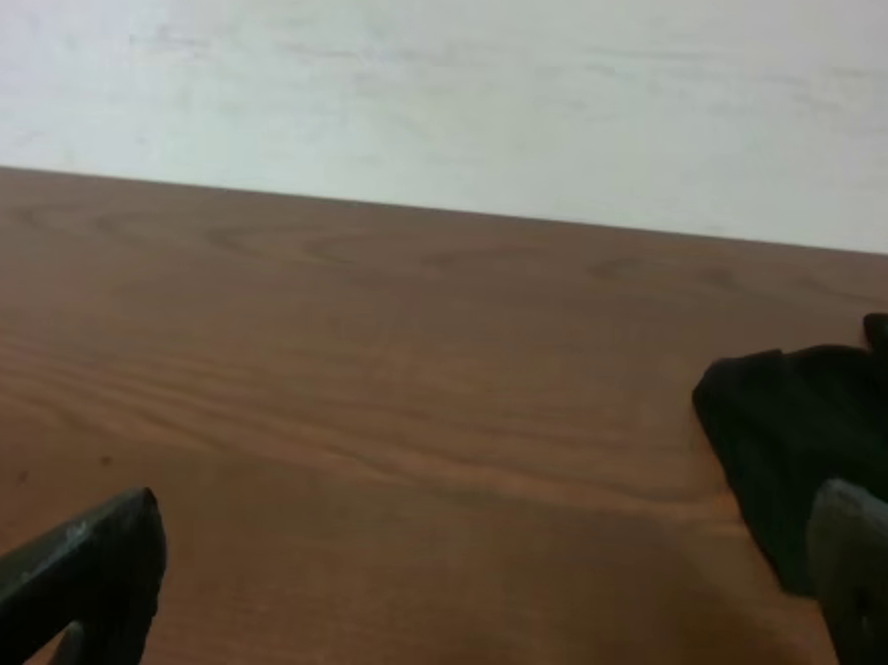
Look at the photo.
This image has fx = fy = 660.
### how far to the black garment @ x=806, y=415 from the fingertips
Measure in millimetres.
319

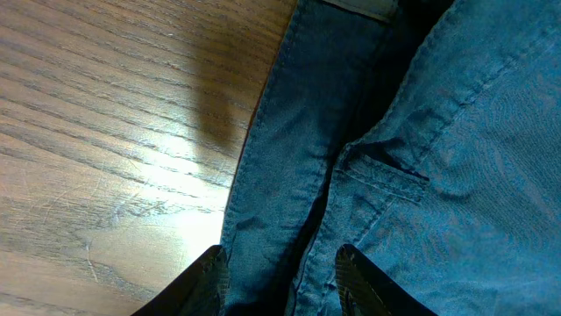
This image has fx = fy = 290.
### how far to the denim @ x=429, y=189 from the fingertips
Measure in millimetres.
86

